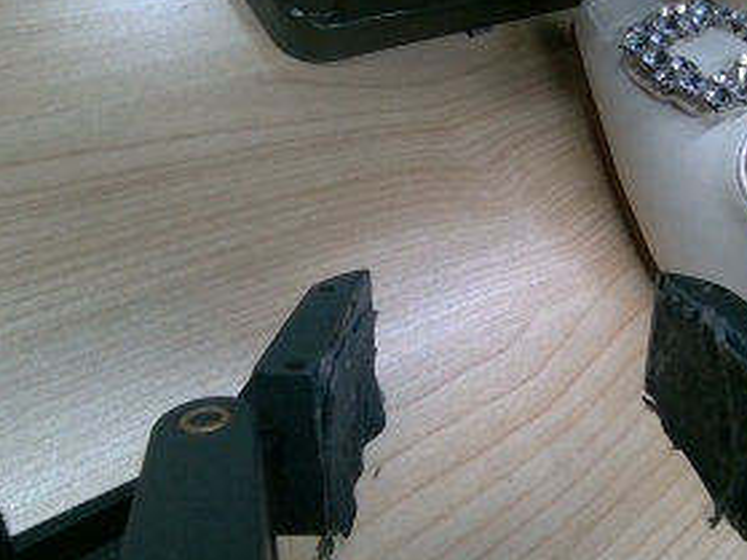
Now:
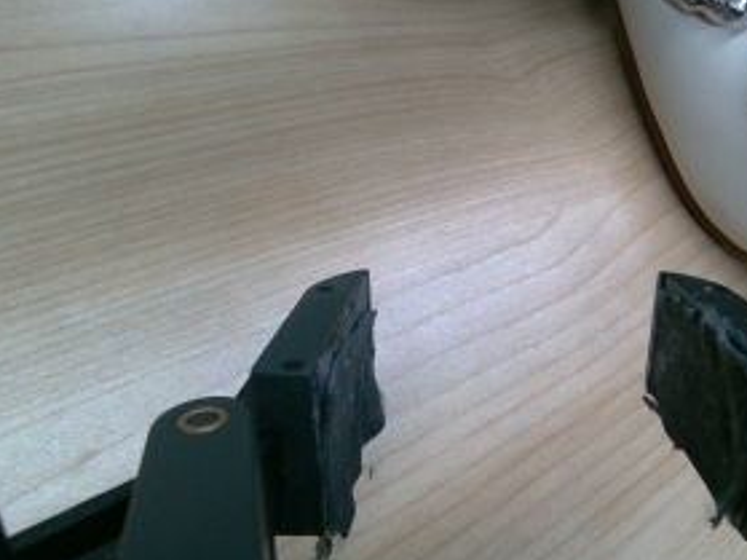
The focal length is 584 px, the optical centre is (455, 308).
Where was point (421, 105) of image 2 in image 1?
[380, 207]
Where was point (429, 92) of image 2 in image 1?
[389, 191]
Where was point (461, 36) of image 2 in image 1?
[424, 123]
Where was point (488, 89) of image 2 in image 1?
[453, 182]
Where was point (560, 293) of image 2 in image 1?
[533, 412]
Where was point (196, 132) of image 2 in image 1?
[129, 259]
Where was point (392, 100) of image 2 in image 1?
[348, 203]
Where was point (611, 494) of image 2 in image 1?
out of view
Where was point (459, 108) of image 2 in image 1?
[421, 207]
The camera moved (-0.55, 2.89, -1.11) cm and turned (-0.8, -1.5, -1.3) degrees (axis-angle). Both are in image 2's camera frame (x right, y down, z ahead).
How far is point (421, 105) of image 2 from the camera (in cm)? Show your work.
Match in image 1: (380, 207)
Lens distortion: small
Corrected for the turn = (380, 207) rotated by (0.8, 1.5, 1.3) degrees = (398, 197)
Shift in y = 197 - 105 = 92 px
Pixels from centre = 197 - 308 = -111 px
Depth = (focal length * move down - pixels from centre * move ahead) / shift = (584 * 2.89 - (-111) * (-1.11)) / 92 = (1687.76 - 123.21) / 92 = 1564.55 / 92 = 17.0 cm
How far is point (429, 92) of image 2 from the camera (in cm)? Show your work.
Match in image 1: (389, 191)
Lens distortion: small
Corrected for the turn = (389, 191) rotated by (0.8, 1.5, 1.3) degrees = (407, 182)
Shift in y = 182 - 92 = 90 px
Pixels from centre = 182 - 308 = -126 px
Depth = (focal length * move down - pixels from centre * move ahead) / shift = (584 * 2.89 - (-126) * (-1.11)) / 90 = (1687.76 - 139.86) / 90 = 1547.9 / 90 = 17.2 cm
